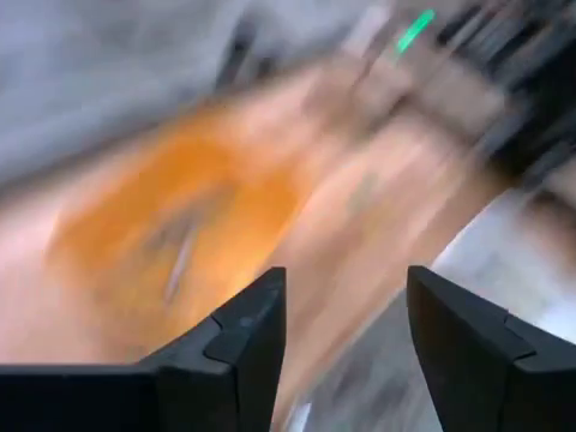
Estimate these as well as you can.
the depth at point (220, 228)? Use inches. 16.0 inches
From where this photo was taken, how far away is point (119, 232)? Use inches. 14.8 inches
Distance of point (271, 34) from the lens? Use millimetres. 624 millimetres
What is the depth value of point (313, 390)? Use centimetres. 33.0 centimetres
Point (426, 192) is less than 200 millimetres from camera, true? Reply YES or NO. NO
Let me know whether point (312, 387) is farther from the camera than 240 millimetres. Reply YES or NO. YES
